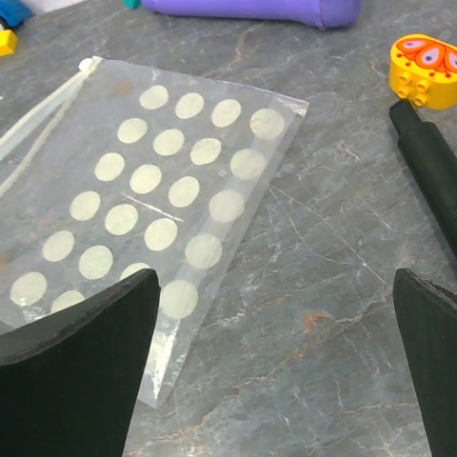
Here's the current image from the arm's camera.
If an object at the centre and the yellow toy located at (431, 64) were listed from right to left, would the yellow toy be listed after or before the centre object?
Before.
If I rotate the picture 90 degrees clockwise, is the gripper above or below the yellow toy?
Above.
